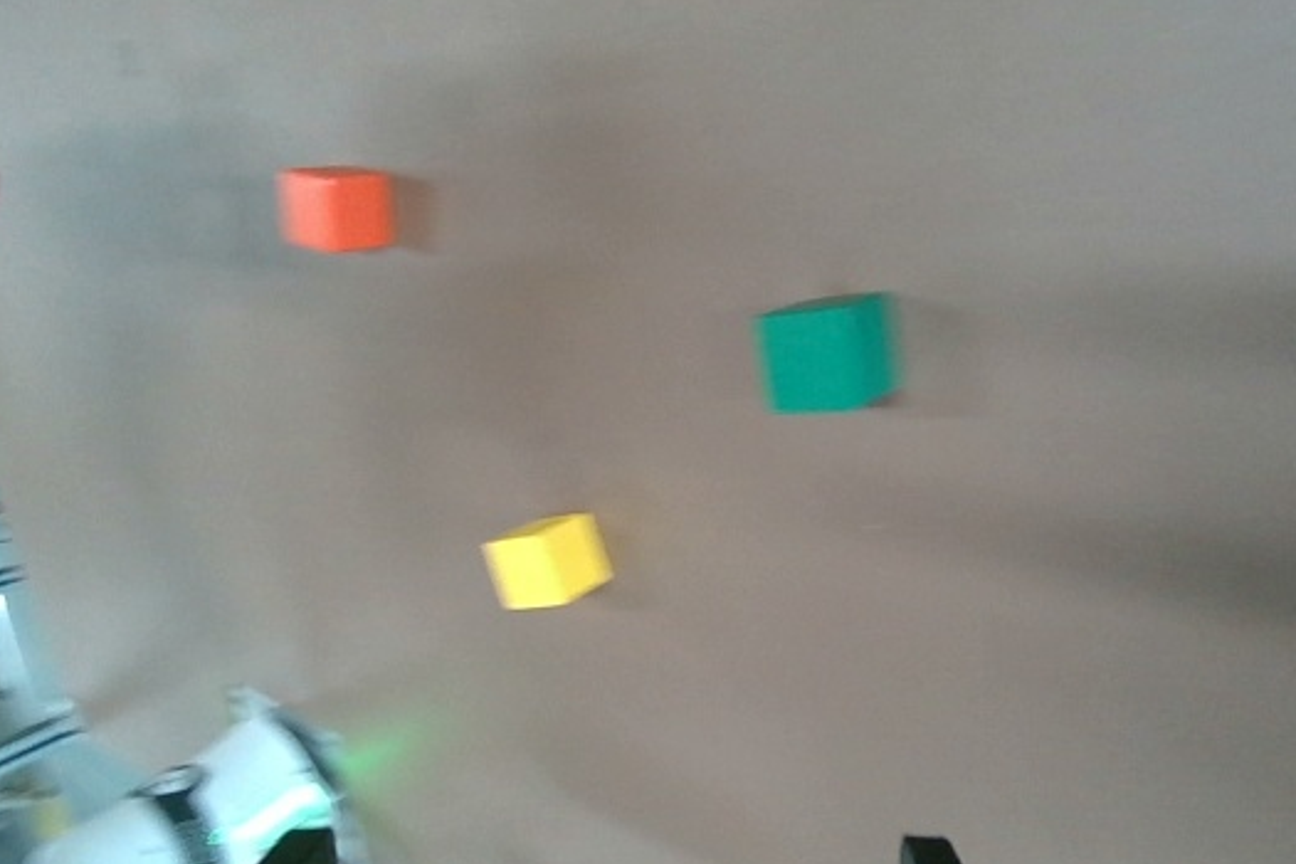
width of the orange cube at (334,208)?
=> 0.07 m
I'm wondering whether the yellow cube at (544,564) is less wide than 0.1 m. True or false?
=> true
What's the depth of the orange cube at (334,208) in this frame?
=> 0.64 m
